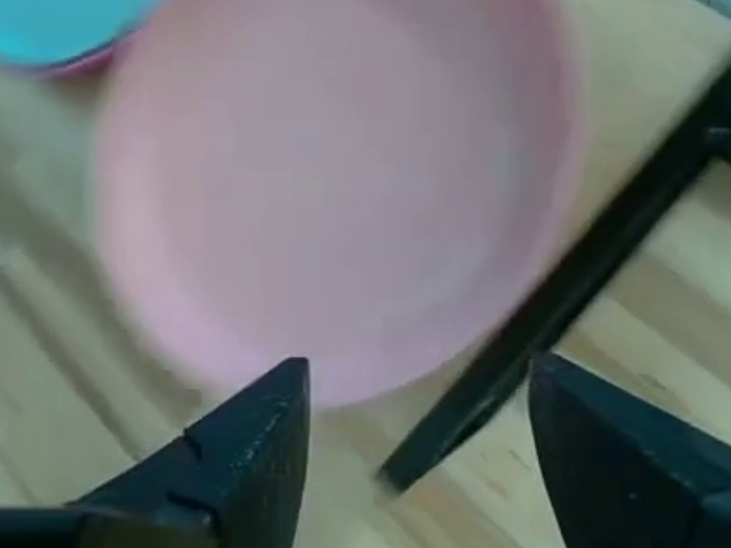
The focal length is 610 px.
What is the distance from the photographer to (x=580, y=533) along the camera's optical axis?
0.085 m

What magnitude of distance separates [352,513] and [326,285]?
0.209 m

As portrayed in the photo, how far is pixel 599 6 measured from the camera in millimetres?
216

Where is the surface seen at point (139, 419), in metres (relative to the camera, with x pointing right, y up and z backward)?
(-0.170, -0.110, -0.453)

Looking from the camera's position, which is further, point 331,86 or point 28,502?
point 28,502

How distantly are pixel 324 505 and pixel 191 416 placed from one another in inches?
4.66

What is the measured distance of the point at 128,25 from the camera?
26.3 cm

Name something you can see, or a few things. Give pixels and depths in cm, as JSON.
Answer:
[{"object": "pink plate", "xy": [335, 146], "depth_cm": 25.1}]

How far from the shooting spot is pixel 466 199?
0.746ft

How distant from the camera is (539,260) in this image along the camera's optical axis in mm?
205

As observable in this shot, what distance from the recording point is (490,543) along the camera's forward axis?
0.358m

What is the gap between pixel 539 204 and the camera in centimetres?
21.7

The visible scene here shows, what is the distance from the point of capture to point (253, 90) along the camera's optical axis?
26.7 centimetres

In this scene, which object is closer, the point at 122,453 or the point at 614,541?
the point at 614,541

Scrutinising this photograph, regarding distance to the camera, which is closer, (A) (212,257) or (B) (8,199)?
(A) (212,257)

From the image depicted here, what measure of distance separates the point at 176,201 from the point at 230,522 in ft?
0.723

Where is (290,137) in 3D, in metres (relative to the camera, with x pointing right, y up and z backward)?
(-0.032, 0.058, -0.259)

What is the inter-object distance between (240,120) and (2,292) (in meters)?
0.364
